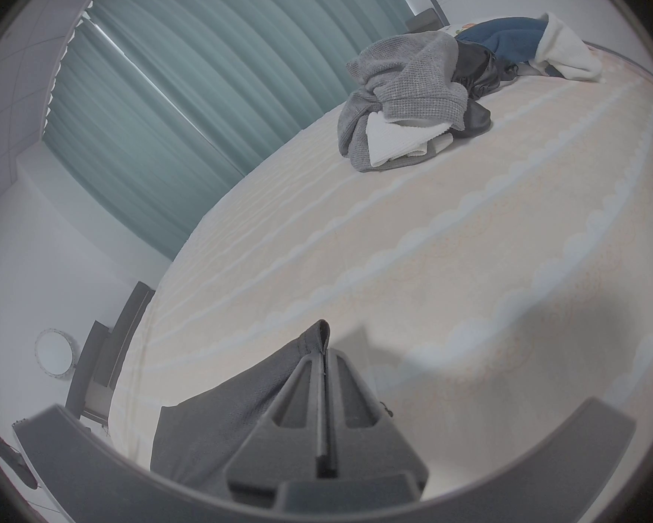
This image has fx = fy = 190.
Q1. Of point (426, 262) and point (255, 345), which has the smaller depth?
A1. point (426, 262)

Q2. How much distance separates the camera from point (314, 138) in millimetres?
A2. around 566 millimetres

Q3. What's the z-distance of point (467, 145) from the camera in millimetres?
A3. around 156 millimetres

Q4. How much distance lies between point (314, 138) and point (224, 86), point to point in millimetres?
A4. around 1080 millimetres

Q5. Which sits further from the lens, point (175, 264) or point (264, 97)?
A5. point (264, 97)

